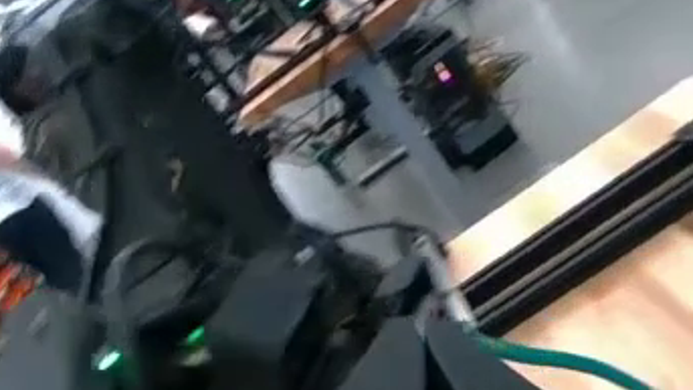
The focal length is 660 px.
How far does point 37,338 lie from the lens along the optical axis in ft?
0.869

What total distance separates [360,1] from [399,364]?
210.9 centimetres

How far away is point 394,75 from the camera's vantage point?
240.2 cm

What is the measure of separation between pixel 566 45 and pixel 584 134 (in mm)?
875

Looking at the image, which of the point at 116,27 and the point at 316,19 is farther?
the point at 316,19

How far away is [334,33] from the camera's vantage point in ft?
6.501

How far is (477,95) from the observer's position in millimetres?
2623

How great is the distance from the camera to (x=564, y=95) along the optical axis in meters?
2.648

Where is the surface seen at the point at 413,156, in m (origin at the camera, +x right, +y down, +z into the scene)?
(0.228, -0.128, 2.220)

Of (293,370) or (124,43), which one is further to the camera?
(124,43)

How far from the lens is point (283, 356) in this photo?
238 millimetres

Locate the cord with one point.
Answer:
(615, 372)

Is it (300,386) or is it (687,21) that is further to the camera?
(687,21)

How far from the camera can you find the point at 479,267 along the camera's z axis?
639mm

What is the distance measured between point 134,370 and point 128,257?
95 mm

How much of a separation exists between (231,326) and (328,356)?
0.173 feet

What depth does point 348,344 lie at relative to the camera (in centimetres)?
28.5

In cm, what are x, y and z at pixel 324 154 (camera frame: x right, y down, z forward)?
(-10.5, -19.6, 325.3)
